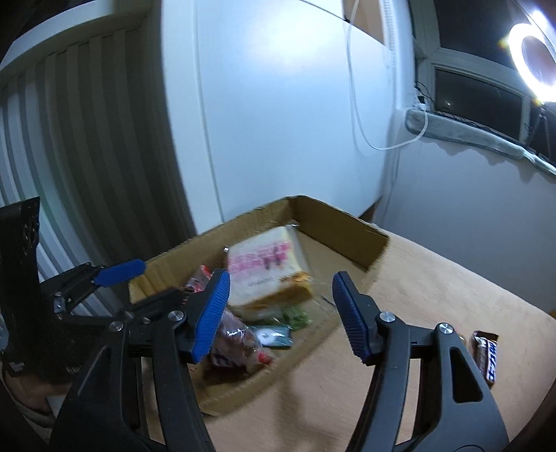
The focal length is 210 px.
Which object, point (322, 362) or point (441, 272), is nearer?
point (322, 362)

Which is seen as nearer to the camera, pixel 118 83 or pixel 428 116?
pixel 118 83

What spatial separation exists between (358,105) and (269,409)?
0.55 meters

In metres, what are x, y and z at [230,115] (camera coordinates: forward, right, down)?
(0.233, -0.057, -0.129)

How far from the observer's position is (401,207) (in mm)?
706

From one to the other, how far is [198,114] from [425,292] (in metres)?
0.34

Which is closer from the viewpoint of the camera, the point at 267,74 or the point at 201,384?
the point at 201,384

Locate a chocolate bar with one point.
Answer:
(487,356)

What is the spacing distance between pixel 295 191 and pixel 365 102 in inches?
12.15

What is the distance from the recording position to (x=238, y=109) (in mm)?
236

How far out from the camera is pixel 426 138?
0.53m

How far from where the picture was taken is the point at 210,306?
0.279 feet

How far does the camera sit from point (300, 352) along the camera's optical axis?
152 mm

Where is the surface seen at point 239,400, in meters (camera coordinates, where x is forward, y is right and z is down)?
(0.125, -0.030, 0.140)

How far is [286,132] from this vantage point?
0.31 m

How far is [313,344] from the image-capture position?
0.17 metres

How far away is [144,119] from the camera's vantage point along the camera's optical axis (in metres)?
0.20

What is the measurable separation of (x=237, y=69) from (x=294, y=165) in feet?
0.60
